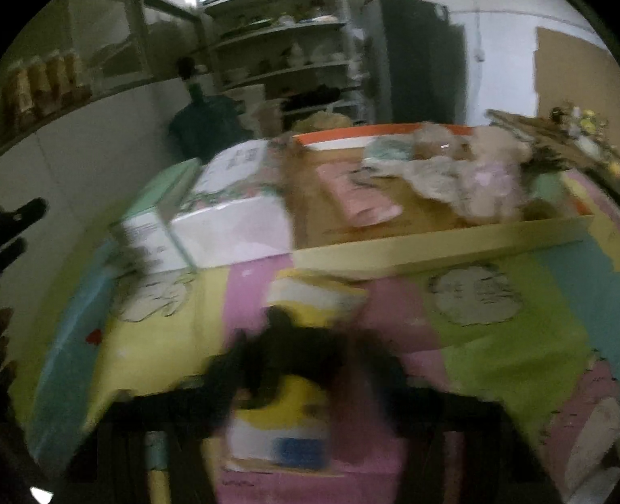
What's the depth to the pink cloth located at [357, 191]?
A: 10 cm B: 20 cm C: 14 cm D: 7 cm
B
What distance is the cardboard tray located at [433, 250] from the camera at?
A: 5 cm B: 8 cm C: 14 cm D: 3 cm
C
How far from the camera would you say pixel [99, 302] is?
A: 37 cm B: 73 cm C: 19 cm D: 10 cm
C
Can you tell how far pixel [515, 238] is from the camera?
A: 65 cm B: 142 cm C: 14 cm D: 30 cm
C
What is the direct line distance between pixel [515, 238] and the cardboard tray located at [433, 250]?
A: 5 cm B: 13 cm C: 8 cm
C
